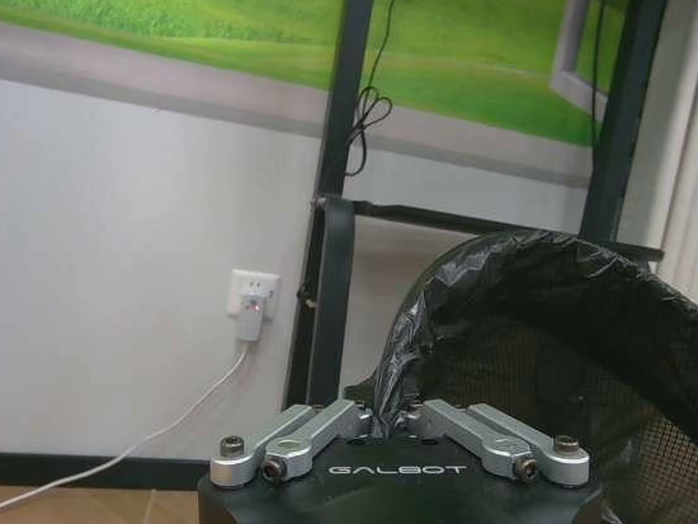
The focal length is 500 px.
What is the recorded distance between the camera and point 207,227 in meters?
0.898

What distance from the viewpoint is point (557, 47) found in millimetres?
990

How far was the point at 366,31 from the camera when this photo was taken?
77.3 centimetres

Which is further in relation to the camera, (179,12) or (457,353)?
(179,12)

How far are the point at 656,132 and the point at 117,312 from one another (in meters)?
1.060

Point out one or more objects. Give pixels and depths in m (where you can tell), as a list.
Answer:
- mesh (659, 401)
- black liner bag (456, 298): 0.244 m
- socket (254, 282): 0.918 m

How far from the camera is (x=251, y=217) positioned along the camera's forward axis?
911 mm

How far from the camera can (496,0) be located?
3.126 feet

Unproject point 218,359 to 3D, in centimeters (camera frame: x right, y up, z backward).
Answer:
(-24.3, -18.4, -93.0)

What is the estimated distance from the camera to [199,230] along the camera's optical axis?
2.939 feet

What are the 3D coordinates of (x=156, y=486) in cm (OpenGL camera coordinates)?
(-36.3, -42.5, -92.8)

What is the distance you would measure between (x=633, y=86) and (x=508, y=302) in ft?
2.723

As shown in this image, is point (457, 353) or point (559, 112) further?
point (559, 112)

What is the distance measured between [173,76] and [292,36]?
0.217 m

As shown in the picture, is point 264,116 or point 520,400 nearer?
point 520,400

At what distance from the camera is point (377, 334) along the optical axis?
98.6 centimetres

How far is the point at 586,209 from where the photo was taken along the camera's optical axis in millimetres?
947

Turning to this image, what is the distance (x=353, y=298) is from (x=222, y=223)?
281 millimetres
